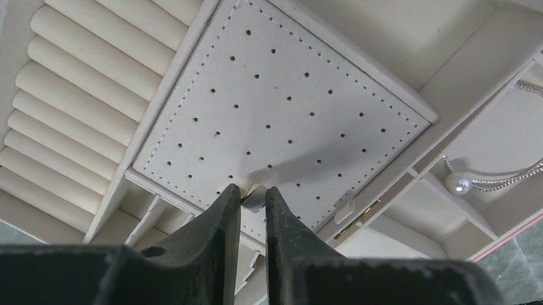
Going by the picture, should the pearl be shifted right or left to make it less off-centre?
Left
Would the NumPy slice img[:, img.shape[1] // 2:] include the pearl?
Yes
